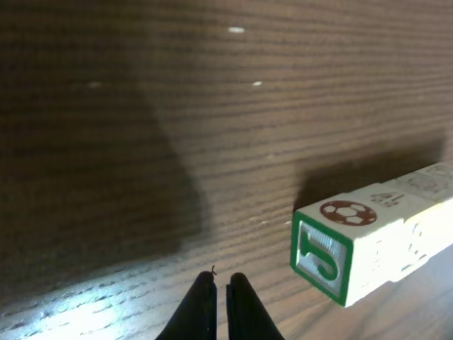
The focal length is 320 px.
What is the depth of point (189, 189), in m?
0.10
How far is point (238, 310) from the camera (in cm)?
7.0
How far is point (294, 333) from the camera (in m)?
0.16
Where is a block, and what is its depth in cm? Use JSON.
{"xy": [370, 233], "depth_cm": 11.1}
